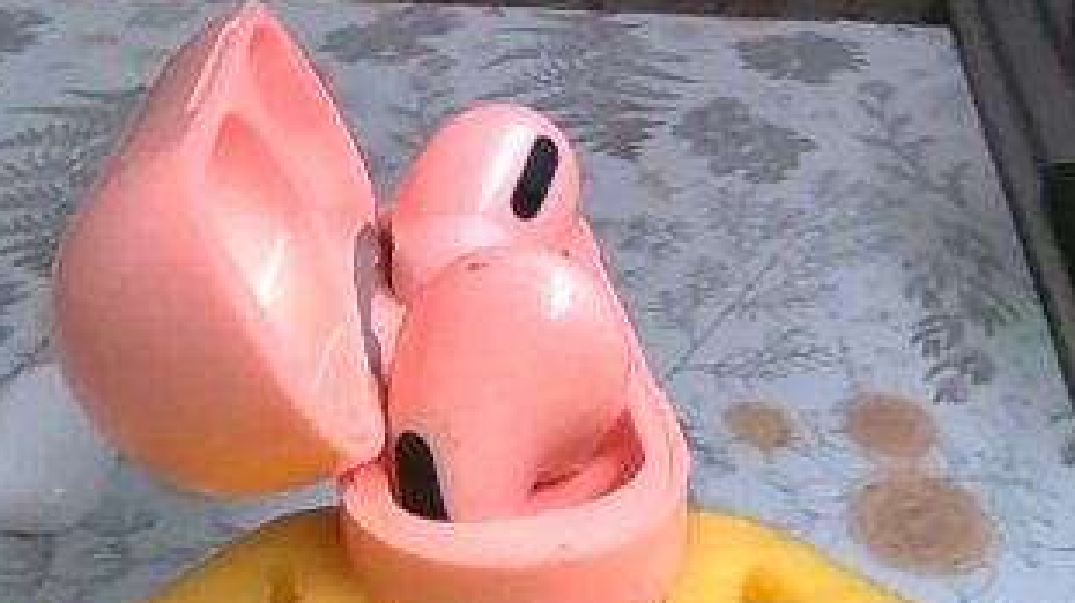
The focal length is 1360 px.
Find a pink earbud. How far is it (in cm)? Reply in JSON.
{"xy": [508, 369], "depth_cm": 8.0}
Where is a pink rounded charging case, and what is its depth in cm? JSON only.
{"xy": [223, 306], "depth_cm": 6.9}
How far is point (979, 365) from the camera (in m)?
0.432
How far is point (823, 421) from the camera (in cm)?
41.1
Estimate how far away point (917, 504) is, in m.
0.379
